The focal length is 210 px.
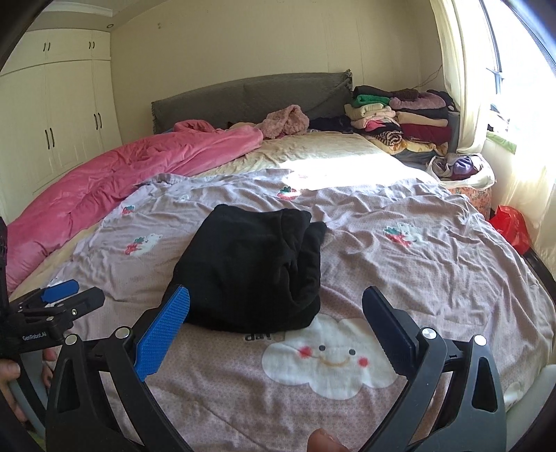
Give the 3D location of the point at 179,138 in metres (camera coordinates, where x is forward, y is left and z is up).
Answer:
(1.035, 0.543, 0.502)

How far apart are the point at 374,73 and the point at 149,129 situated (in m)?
2.762

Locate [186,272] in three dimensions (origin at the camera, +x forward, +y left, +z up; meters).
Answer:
(0.247, 0.112, -0.055)

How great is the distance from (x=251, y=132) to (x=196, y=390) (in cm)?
130.6

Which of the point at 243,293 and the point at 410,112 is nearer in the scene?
the point at 243,293

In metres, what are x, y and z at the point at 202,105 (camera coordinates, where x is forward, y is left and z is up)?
(1.873, 0.777, 1.282)

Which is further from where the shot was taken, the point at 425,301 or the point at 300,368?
the point at 425,301

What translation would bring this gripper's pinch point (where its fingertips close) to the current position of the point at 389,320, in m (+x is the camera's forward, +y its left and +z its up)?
(-0.052, -0.048, -0.003)

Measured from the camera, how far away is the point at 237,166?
960 mm

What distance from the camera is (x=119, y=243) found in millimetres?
444

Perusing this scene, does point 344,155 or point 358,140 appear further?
point 358,140

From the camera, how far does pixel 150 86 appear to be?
72.16 inches

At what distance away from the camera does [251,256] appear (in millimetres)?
276

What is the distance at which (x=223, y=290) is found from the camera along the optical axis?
23.8 centimetres

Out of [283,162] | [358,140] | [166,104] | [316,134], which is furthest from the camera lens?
[166,104]

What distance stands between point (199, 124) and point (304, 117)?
87.3cm

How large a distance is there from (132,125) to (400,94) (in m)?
3.081

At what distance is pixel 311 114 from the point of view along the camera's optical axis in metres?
1.824

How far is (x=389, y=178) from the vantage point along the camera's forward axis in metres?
0.601

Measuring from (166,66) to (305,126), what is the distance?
186.5cm

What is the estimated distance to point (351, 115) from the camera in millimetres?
1674

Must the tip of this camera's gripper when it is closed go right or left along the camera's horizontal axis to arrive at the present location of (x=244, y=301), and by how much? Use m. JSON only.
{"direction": "left", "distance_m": 0.037}

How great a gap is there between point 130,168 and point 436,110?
2.220 m

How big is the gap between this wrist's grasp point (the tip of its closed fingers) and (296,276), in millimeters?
114

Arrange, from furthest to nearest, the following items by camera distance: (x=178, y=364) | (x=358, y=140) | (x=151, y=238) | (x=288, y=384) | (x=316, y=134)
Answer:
(x=316, y=134) → (x=358, y=140) → (x=151, y=238) → (x=178, y=364) → (x=288, y=384)

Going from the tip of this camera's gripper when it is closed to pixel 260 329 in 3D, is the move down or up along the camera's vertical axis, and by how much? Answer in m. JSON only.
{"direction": "down", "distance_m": 0.078}

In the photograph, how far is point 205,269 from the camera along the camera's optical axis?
9.96 inches
